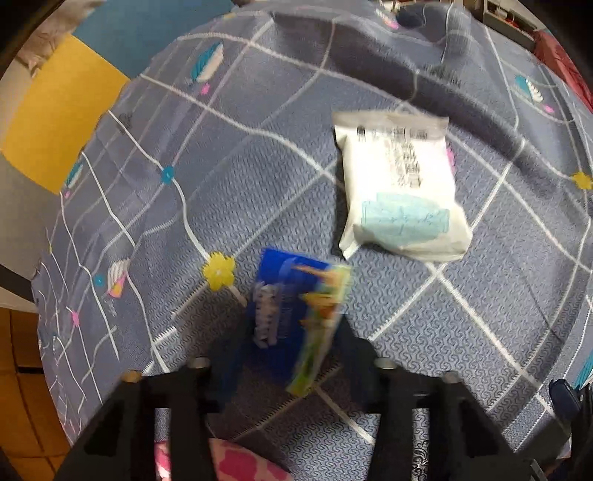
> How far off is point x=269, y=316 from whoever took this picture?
119 millimeters.
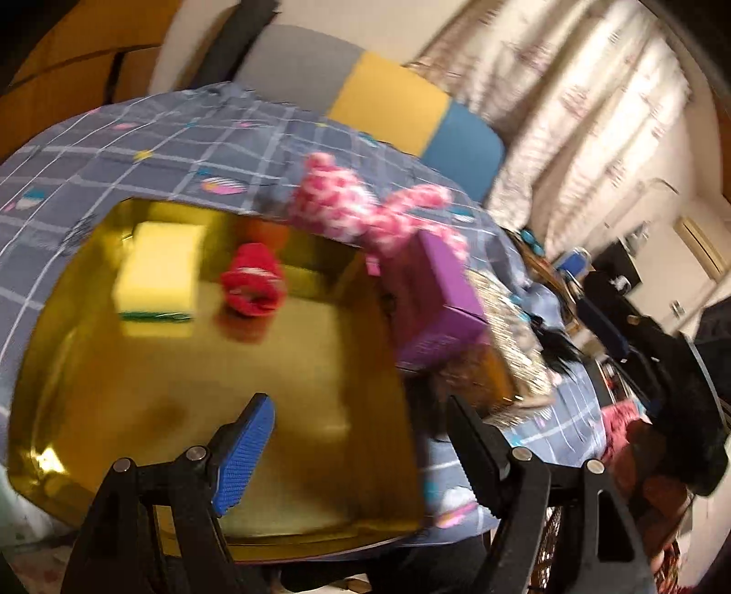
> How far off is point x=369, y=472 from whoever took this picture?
209 millimeters.
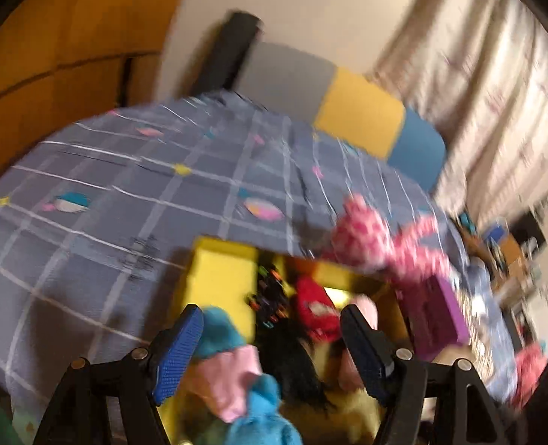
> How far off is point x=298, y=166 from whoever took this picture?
592 millimeters.
